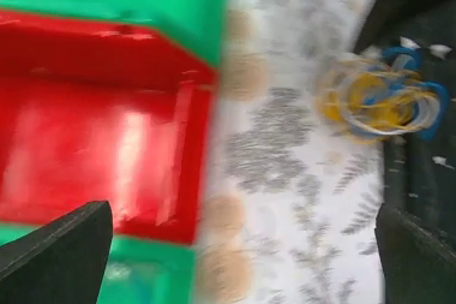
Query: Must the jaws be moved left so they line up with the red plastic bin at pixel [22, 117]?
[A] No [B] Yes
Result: [B] Yes
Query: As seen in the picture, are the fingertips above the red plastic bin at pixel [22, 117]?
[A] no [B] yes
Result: [A] no
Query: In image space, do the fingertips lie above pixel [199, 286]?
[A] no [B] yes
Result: [B] yes
